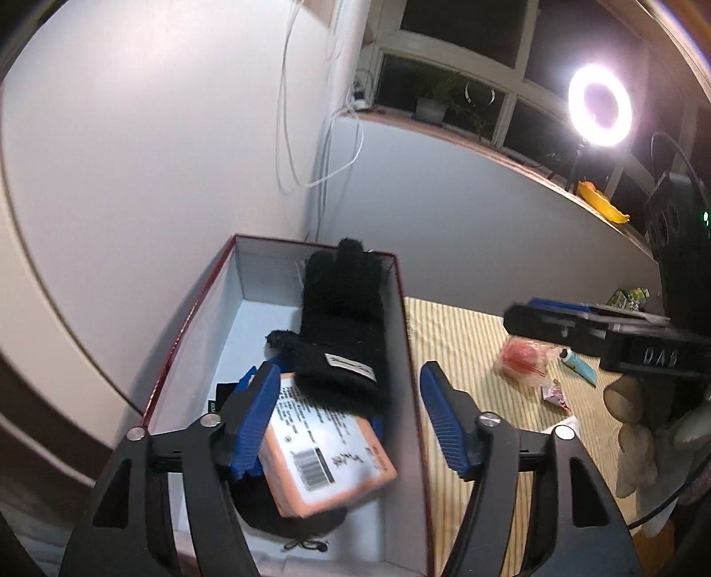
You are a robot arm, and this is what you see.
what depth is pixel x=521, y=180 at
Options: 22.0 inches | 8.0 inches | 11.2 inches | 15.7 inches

22.0 inches

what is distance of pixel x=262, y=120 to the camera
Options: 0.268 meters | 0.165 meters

0.268 meters

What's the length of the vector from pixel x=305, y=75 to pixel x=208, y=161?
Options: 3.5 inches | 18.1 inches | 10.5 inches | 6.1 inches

10.5 inches

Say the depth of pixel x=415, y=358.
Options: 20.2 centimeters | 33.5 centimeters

33.5 centimeters

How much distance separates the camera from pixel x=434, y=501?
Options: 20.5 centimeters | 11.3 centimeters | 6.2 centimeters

20.5 centimeters

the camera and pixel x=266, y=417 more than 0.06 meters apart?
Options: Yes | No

Yes

